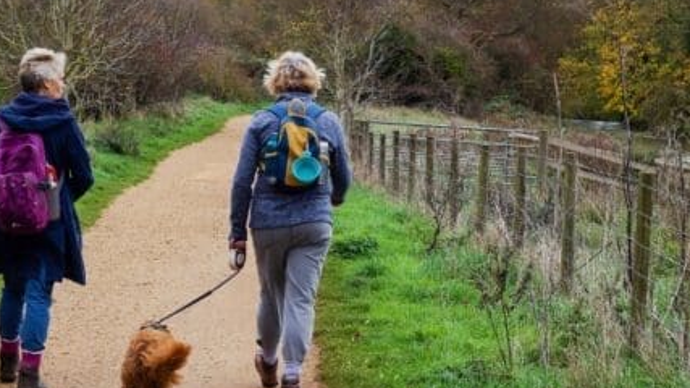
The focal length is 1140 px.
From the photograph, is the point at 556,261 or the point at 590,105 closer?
the point at 556,261

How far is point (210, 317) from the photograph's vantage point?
9.57m

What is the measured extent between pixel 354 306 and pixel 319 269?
9.40ft

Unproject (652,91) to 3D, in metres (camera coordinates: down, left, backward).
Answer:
(-3.81, -11.38, -42.41)

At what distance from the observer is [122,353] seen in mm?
8142

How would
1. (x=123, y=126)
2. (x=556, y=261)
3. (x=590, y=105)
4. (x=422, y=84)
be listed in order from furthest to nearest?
(x=590, y=105) → (x=422, y=84) → (x=123, y=126) → (x=556, y=261)

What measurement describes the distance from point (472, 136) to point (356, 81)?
3759mm

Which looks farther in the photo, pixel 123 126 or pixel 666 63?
pixel 666 63

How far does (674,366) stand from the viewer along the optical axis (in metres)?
6.29

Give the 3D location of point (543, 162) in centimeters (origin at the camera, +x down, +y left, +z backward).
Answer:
(-30, -190, -1096)

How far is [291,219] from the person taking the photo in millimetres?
6408

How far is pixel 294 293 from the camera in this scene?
21.5 feet

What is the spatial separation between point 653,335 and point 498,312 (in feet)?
6.67

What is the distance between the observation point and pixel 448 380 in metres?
6.77

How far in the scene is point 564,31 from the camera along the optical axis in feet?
161

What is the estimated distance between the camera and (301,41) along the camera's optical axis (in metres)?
35.6

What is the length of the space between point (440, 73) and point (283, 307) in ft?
116

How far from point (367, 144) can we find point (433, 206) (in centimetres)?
885

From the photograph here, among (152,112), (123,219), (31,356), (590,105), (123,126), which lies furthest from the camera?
(590,105)

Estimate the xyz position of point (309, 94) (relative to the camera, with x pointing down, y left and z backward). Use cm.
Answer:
(-57, 21, -657)

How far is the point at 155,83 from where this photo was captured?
3064 centimetres

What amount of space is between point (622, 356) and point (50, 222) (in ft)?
11.2

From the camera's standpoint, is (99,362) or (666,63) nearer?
(99,362)
